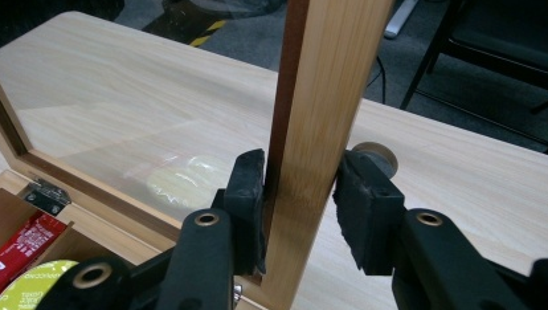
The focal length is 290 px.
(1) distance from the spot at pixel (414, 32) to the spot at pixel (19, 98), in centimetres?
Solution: around 164.8 cm
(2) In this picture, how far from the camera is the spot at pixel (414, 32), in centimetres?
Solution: around 148.9 cm
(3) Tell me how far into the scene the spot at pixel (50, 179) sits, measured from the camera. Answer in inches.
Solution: around 7.7 in
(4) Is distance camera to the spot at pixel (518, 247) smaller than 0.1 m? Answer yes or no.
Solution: no
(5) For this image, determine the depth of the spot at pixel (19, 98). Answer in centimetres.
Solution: around 36.3 cm
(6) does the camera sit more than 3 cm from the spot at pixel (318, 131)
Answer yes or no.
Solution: yes
